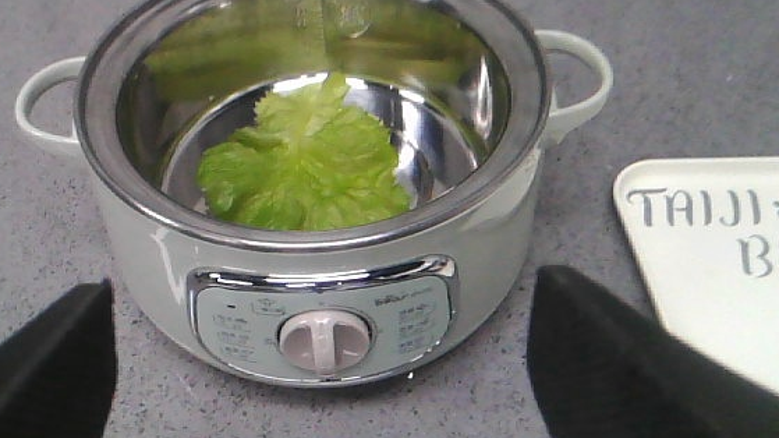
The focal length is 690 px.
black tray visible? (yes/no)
No.

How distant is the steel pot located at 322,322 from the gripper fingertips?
167 mm.

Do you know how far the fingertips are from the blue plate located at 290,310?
Not in this picture.

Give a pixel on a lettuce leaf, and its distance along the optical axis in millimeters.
308,166, 391 mm

